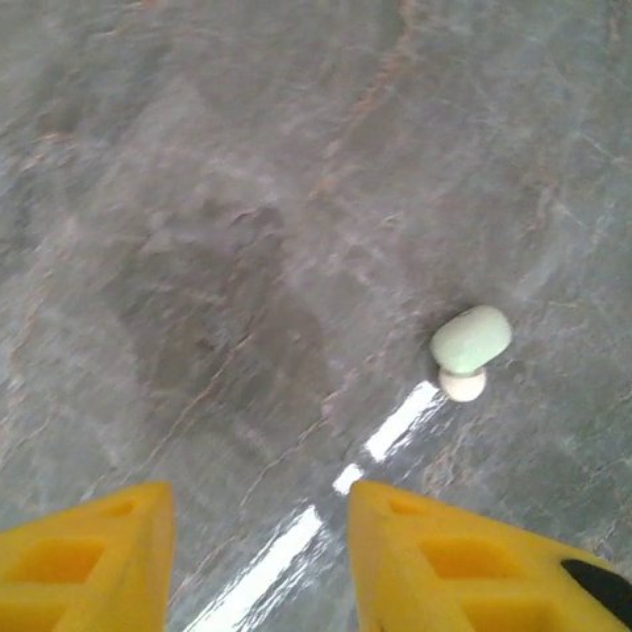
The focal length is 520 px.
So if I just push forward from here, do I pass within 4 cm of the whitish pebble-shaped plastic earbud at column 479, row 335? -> No.
